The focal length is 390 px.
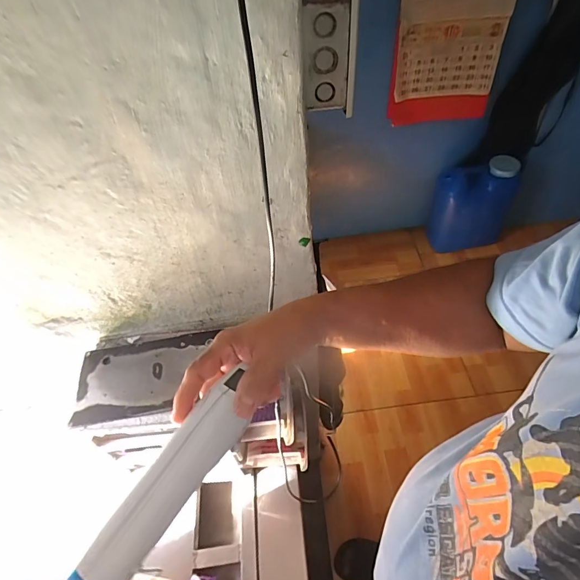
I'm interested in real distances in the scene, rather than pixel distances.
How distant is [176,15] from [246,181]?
0.165m

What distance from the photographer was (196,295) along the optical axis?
58.7cm

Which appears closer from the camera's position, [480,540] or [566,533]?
[566,533]

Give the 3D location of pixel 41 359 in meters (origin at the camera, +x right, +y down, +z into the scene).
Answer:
(-0.503, 0.140, 0.827)

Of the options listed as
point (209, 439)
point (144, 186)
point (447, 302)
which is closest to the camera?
point (209, 439)

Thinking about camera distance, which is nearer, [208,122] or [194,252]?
[208,122]

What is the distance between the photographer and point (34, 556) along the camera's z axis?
64.5 centimetres

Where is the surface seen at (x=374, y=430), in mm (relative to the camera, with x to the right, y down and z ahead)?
(307, 507, 1402)

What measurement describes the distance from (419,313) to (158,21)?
0.336m

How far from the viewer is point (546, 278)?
306mm

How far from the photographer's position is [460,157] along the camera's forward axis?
169.0cm

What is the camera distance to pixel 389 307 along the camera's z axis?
37.7cm

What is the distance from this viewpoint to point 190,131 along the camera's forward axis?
0.390 m

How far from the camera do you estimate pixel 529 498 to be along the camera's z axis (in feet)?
0.783

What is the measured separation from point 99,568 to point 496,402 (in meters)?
1.473

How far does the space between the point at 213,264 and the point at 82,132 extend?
0.713 feet

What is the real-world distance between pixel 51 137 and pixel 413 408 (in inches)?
53.56

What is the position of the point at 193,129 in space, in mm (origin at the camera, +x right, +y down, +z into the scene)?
(-94, -158, 388)

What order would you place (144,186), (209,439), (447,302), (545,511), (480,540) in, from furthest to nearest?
(144,186)
(447,302)
(209,439)
(480,540)
(545,511)

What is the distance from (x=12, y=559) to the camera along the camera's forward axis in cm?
65.3

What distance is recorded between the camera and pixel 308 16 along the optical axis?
344 millimetres

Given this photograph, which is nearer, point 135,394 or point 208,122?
point 208,122

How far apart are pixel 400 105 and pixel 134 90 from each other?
136.5cm
